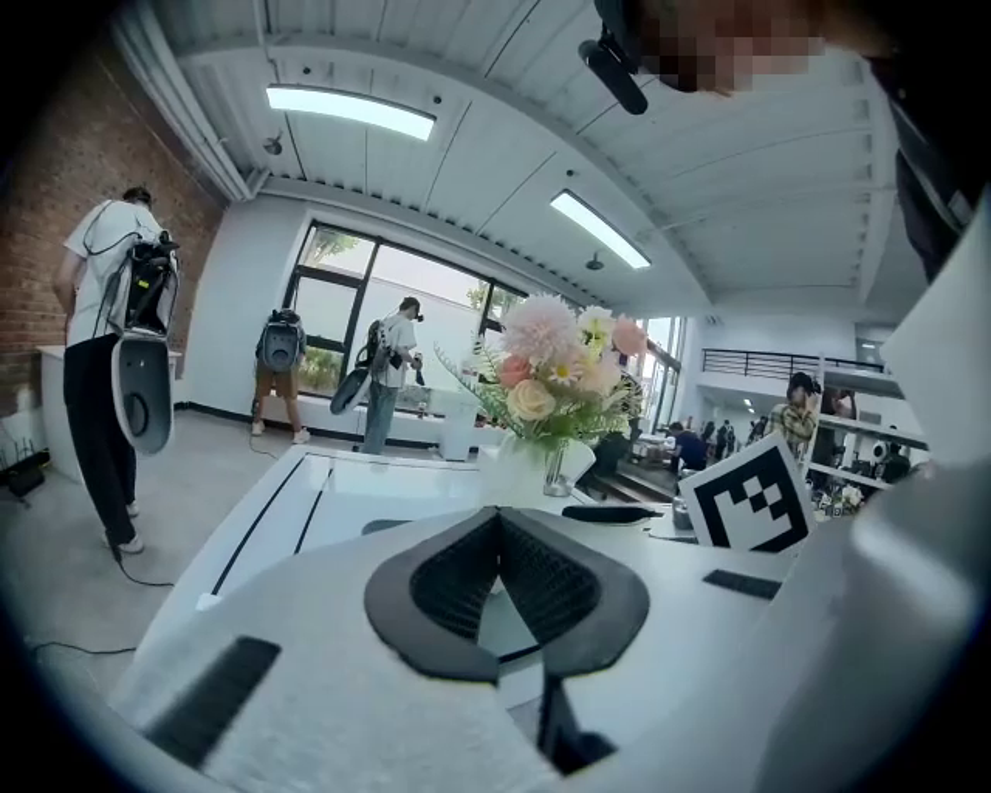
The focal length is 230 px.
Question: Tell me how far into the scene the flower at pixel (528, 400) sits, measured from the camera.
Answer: 8.2 inches.

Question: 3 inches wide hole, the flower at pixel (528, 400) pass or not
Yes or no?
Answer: Yes.

